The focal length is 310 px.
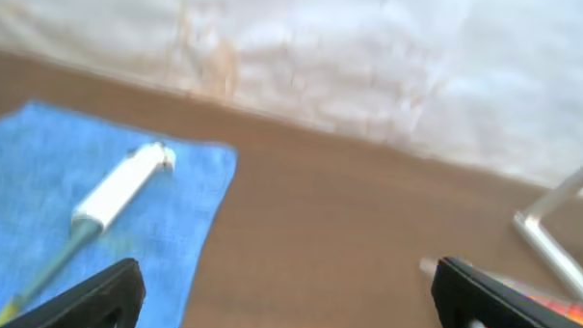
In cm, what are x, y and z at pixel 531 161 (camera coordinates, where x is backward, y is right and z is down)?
(-67.0, 50.5, -0.5)

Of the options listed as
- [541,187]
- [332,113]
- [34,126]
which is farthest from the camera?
[541,187]

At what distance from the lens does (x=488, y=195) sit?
577 millimetres

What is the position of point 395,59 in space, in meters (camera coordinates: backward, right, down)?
(-0.572, 0.189, -0.190)

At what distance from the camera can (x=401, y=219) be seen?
440 mm

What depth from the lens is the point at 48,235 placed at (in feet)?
0.872

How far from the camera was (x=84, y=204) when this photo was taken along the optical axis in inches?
10.97

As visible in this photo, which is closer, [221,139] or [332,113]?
[221,139]

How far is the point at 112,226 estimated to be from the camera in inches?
11.56

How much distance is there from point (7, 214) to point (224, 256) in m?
0.199

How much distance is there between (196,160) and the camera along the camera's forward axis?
41.7cm

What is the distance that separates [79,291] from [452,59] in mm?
644

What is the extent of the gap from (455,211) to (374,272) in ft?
0.757

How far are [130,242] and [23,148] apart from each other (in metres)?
0.197

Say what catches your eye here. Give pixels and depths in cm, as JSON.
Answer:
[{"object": "pipette", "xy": [114, 196], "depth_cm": 29.7}, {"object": "pale backdrop", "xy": [365, 66], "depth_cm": 57.7}]

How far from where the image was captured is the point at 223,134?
50.8 cm

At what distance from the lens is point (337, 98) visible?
1.990ft

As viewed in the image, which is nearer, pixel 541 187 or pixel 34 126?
pixel 34 126
